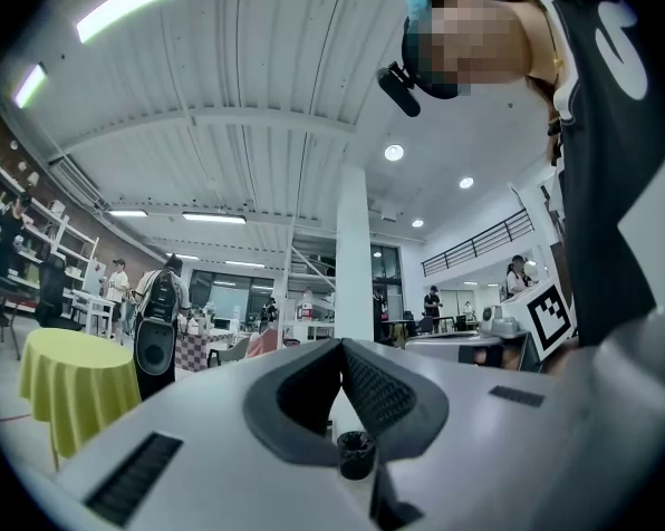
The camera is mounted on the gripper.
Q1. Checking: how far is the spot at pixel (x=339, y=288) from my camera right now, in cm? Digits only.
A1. 139.7

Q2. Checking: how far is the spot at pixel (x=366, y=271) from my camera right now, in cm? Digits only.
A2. 136.3

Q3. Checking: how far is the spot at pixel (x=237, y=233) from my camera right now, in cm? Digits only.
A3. 379.5

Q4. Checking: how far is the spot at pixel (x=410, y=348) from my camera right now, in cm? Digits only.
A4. 17.1

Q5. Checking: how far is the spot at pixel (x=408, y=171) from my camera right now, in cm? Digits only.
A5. 451.9

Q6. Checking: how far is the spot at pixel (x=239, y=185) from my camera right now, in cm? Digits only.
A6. 230.3

